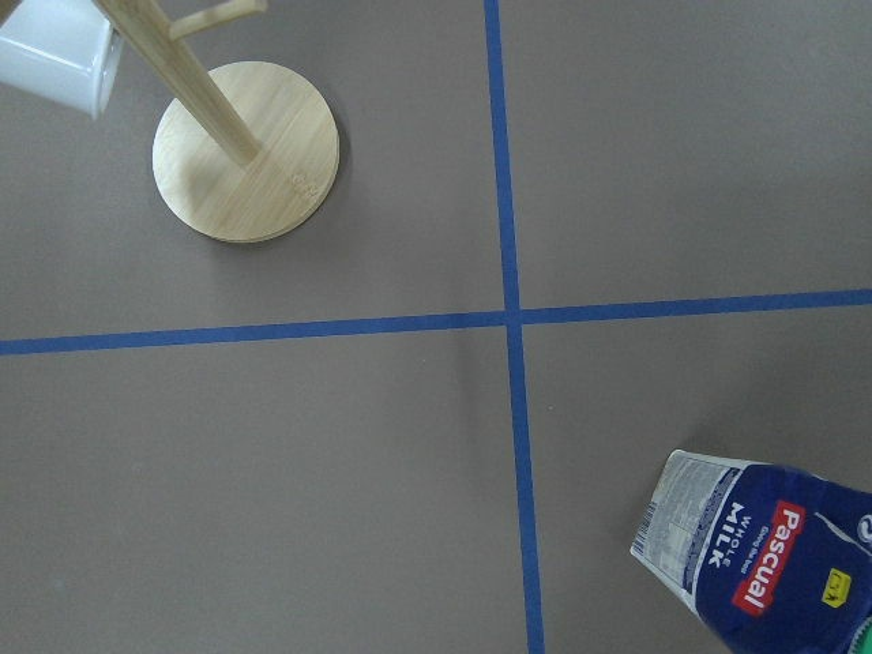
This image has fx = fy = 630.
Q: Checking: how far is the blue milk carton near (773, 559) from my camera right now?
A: 9.8 in.
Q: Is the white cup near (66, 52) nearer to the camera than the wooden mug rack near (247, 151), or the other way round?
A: The white cup.
